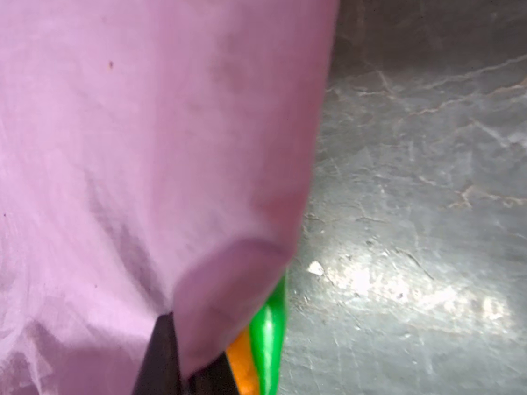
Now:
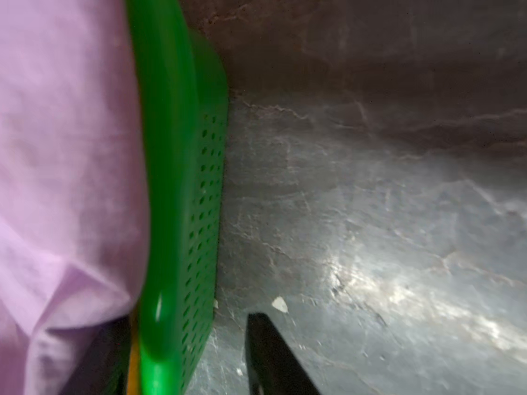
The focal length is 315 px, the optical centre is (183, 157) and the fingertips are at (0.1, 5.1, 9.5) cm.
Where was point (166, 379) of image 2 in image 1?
[276, 322]
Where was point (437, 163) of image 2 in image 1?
[450, 112]
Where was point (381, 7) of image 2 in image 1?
out of view
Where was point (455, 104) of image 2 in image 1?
[461, 61]
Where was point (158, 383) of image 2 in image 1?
[270, 323]
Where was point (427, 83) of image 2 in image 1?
[437, 47]
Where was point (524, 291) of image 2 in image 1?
out of view
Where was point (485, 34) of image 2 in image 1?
[480, 3]
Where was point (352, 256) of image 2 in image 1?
[382, 207]
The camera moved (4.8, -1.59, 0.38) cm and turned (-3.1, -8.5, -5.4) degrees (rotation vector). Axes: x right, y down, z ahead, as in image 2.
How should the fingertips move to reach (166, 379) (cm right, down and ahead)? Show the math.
Same point in image 1: (276, 322)
Lens distortion: small
Without the rotation = (276, 322) rotated by (3.1, 8.5, 5.4) degrees = (310, 319)
Disparity in x = 310 - 166 = 144 px
Pixels from centre = 310 - 183 = 127 px
Depth = (focal length * move right - pixels from centre * move ahead) / disparity = (315 * 4.8 - 127 * 0.38) / 144 = (1512 - 48.26) / 144 = 1463.74 / 144 = 10.2 cm
Right of the camera ~ -0.5 cm
Down from the camera ~ 6.8 cm
From the fingertips = (right, down, depth) - fingertips = (-0.5, 6.8, 10.2) - (0.1, 5.1, 9.5) = (-0.6, 1.7, 0.7) cm
Between the fingers? maybe
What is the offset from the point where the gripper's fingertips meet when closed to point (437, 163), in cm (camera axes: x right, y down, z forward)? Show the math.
Same point in image 1: (450, 112)
Lens distortion: small
Without the rotation = (450, 112) rotated by (3.1, 8.5, 5.4) degrees = (550, 118)
Disparity in x = 550 - 437 = 113 px
Pixels from centre = 550 - 183 = 367 px
Depth = (focal length * move right - pixels from centre * move ahead) / disparity = (315 * 4.8 - 367 * 0.38) / 113 = (1512 - 139.46) / 113 = 1372.54 / 113 = 12.1 cm
Right of the camera = (x - centre x) * depth / focal length = (437 - 183) * 12.1 / 315 = 9.8 cm
Down from the camera = (y - centre y) * depth / focal length = (163 - 157) * 12.1 / 315 = 0.2 cm
From the fingertips = (right, down, depth) - fingertips = (9.8, 0.2, 12.1) - (0.1, 5.1, 9.5) = (9.7, -4.9, 2.6) cm
Between the fingers? no
